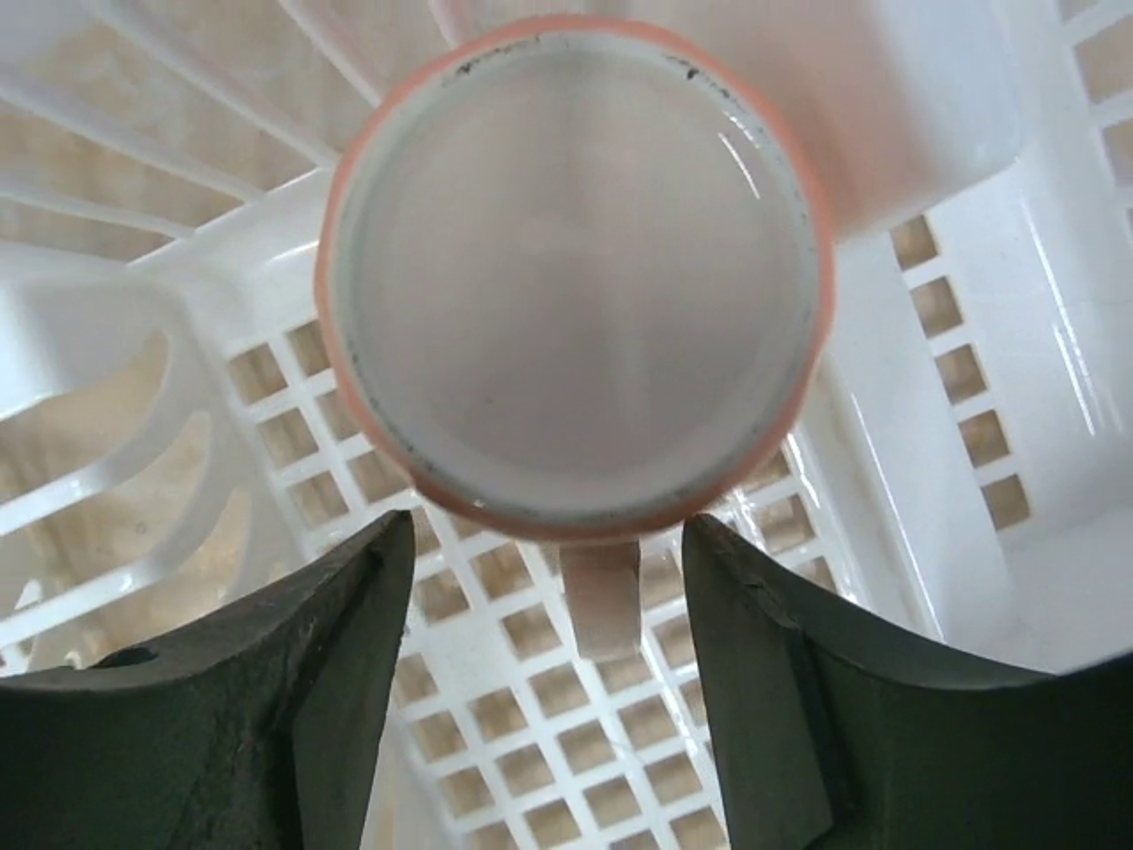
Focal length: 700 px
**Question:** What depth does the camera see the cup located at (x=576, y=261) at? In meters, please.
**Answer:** Approximately 0.098 meters.

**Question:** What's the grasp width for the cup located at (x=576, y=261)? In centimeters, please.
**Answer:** Approximately 7.6 centimeters.

